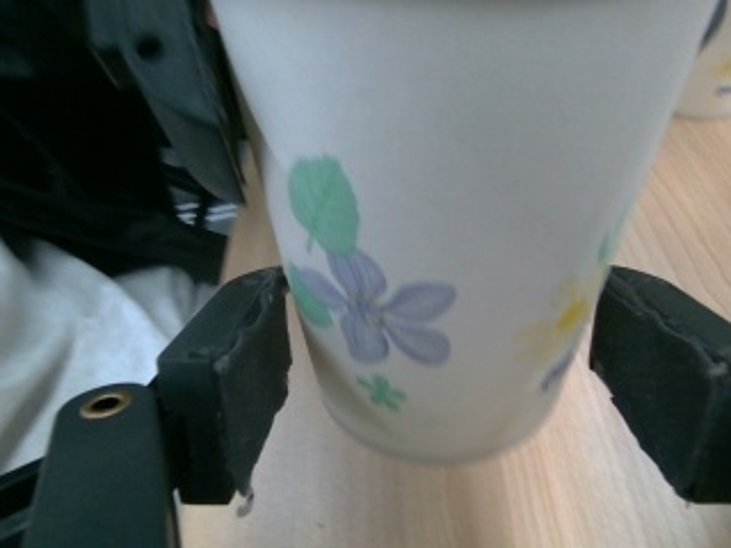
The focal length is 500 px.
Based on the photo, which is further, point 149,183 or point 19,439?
point 149,183

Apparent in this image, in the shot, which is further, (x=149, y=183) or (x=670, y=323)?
(x=149, y=183)

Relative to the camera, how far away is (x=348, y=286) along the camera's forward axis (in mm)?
70

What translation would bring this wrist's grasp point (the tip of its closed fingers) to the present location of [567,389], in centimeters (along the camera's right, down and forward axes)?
(6.8, 4.2, 9.1)

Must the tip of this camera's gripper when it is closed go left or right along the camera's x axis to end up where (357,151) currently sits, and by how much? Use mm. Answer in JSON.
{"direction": "left", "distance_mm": 18}

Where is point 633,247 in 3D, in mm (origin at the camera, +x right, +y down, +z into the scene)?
(132, -13, 235)

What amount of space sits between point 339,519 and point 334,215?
0.168 meters

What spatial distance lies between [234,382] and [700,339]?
0.210ft

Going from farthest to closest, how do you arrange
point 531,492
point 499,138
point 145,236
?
point 145,236, point 531,492, point 499,138

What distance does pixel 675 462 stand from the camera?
7.0cm

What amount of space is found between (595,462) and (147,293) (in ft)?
0.818

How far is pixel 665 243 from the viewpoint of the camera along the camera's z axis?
23.2 cm

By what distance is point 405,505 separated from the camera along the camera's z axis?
0.192 metres

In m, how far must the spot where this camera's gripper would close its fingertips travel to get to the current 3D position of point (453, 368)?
0.038

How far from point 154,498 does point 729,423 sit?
0.231 feet

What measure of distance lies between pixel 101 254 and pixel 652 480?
1.008 ft

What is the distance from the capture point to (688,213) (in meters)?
0.238

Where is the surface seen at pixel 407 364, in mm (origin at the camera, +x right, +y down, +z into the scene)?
(7, 14, 75)

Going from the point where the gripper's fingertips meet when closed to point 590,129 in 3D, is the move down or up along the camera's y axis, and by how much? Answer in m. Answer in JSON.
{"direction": "up", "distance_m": 0.022}

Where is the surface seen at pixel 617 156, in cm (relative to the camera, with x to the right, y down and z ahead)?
(3.0, -1.4, 5.7)

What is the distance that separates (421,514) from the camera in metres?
0.188

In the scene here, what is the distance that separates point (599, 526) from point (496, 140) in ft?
0.566

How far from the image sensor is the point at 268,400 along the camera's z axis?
0.081 metres

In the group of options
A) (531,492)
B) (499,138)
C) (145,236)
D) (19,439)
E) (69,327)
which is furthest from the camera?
(145,236)

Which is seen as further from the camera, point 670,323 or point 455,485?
point 455,485

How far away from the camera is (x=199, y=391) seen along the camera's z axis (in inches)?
2.67

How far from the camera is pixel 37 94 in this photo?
0.891 ft
